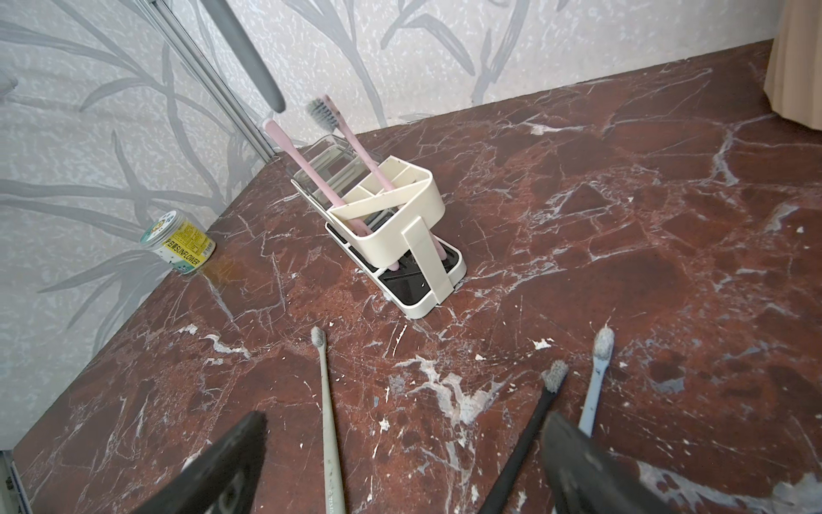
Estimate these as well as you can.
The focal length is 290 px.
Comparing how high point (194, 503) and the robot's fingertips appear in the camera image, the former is lower.
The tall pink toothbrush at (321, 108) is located 18.5 centimetres from the end effector's fingertips.
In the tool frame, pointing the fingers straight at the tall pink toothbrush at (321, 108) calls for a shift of 5.6 centimetres left and 8.5 centimetres up.
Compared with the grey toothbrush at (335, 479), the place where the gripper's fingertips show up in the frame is higher.
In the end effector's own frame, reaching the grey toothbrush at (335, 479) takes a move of 5.2 centimetres left, 15.5 centimetres down and 6.7 centimetres forward.
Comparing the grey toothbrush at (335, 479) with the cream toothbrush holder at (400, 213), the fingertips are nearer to the cream toothbrush holder.
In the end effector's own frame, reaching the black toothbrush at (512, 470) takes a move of 7.2 centimetres right, 11.2 centimetres down and 5.0 centimetres forward.
